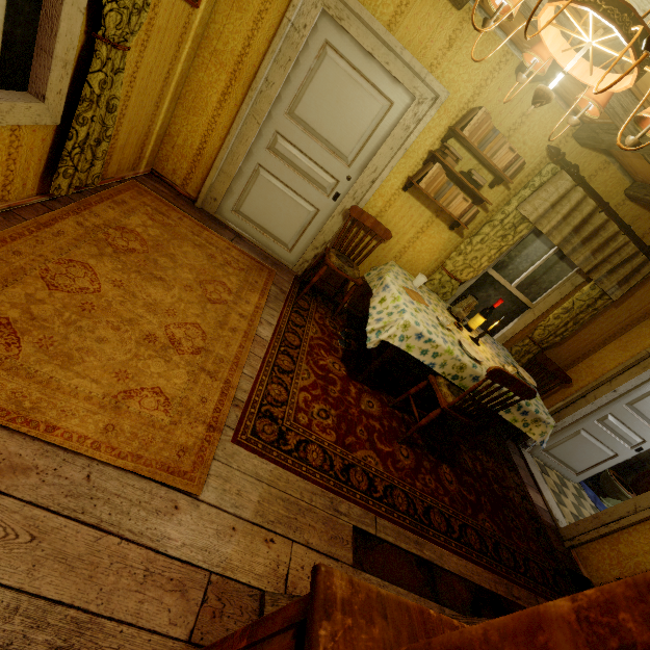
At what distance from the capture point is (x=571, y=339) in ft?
14.2

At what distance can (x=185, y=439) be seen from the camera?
1.80 meters

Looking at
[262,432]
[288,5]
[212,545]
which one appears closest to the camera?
[212,545]

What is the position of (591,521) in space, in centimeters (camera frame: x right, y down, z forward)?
(278, 205, 345)

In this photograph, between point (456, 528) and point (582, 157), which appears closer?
point (456, 528)

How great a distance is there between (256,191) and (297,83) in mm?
1099

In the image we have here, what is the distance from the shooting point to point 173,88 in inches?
122

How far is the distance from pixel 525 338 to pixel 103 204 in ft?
15.7

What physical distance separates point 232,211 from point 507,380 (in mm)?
3292

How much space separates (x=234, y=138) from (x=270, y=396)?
266 cm

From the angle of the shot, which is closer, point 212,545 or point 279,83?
point 212,545

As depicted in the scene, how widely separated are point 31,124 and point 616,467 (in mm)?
8270

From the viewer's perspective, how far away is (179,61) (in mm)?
2926

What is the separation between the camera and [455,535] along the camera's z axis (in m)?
2.57

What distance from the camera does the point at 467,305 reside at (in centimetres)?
363

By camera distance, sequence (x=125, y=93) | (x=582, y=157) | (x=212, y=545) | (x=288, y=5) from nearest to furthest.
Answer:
(x=212, y=545), (x=125, y=93), (x=288, y=5), (x=582, y=157)

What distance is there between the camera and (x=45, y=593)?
1.13 metres

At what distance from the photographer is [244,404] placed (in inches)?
87.1

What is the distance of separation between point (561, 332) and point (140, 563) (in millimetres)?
4678

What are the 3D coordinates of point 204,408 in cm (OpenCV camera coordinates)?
(-73, 50, 200)

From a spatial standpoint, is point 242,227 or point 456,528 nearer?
point 456,528

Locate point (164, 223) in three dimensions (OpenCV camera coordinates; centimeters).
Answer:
(-149, -95, 312)

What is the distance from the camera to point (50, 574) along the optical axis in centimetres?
117
